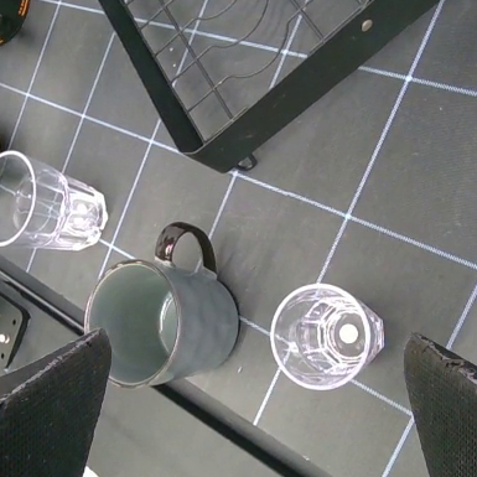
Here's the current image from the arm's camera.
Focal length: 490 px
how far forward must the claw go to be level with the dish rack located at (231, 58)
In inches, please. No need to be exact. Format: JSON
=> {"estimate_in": 13}
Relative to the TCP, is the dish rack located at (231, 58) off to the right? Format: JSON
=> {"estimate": false}
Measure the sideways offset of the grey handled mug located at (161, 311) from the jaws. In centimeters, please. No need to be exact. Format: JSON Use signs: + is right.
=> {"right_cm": -9}
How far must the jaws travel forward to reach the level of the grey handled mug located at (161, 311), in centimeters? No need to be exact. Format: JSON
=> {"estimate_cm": 17}
